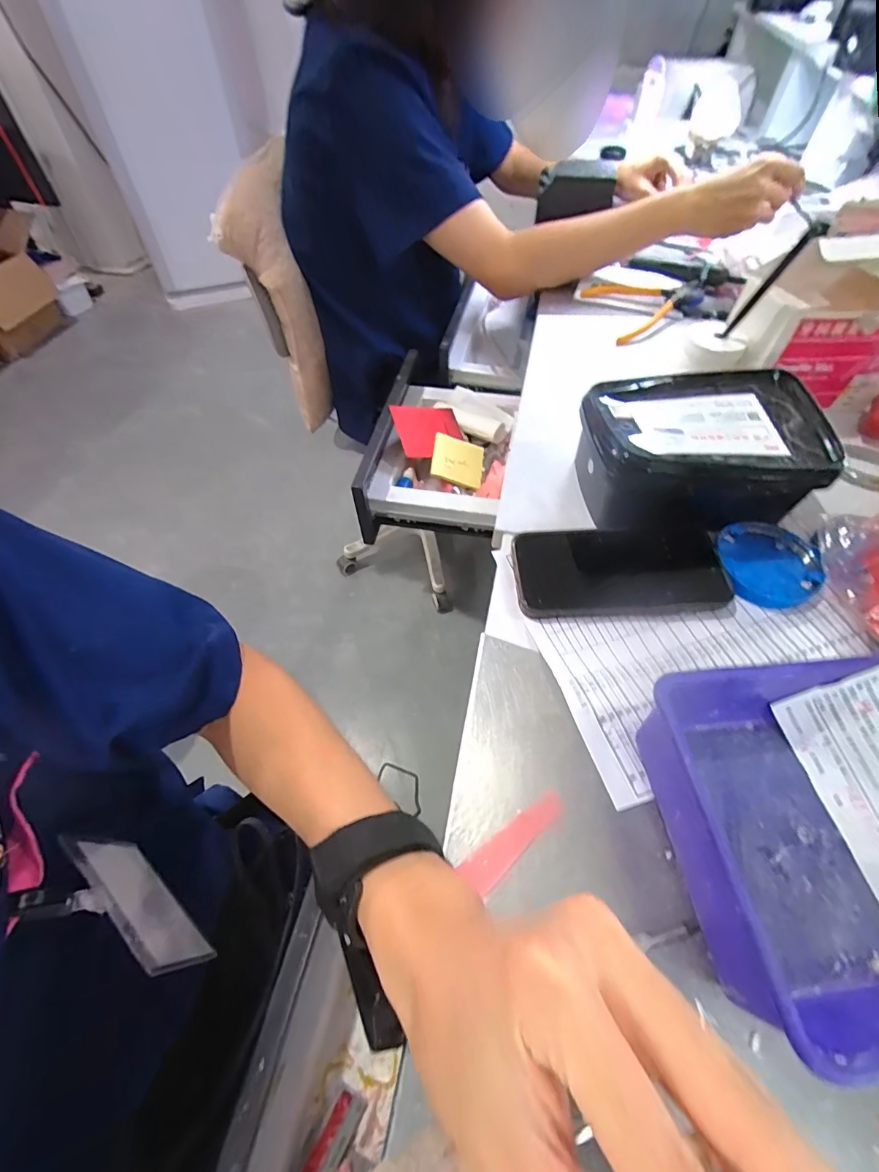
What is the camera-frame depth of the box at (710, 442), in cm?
39.3
